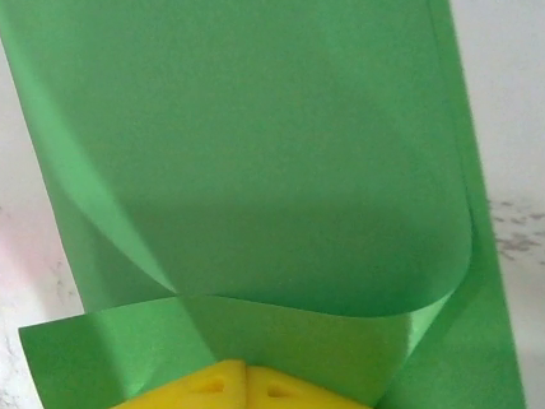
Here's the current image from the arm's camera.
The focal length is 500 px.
### Does the paper near column 222, row 78 appear deeper in the image than the spot at pixel column 531, row 228?
yes

### Kindly provide the distance between the spot at pixel column 531, row 228 and the spot at pixel column 168, row 93. Roughly is fine.
6 cm

### Estimate how far the spot at pixel column 422, row 54 lies from the paper near column 222, row 78 in the physical scene. Roughly is fine.
3 cm

### In this photo, does the spot at pixel column 215, row 303 lie less than 17 cm from the point the shot was taken from?
yes

### Give me the depth of the spot at pixel column 422, row 54. Roughly is fine.
6 cm

### Quick one: depth of the spot at pixel column 168, row 93? Roughly is fine.
9 cm

### which is deeper the spot at pixel column 78, row 200 or the spot at pixel column 371, row 275
the spot at pixel column 78, row 200

